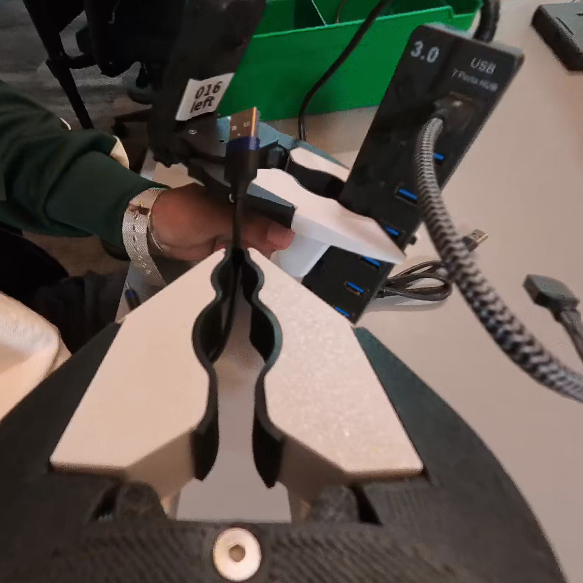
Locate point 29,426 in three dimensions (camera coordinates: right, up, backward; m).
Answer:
(-0.048, -0.025, -0.064)

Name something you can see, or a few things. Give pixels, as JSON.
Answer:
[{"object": "thin black cable", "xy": [239, 207]}]

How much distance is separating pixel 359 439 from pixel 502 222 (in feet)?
1.220

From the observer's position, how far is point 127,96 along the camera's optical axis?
5.515 feet

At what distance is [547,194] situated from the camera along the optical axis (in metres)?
0.407

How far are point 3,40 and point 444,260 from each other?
288.8 cm

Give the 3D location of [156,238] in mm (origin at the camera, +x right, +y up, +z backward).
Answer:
(-105, 40, -283)

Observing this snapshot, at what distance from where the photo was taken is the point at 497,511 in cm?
6.4

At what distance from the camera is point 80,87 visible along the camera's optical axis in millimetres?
1727

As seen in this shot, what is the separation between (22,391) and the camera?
0.295 meters

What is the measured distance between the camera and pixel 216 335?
0.106 m

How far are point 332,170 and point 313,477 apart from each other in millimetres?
216

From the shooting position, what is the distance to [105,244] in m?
1.232

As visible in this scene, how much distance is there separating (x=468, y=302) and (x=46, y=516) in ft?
0.303

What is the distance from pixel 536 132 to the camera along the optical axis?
0.457 meters
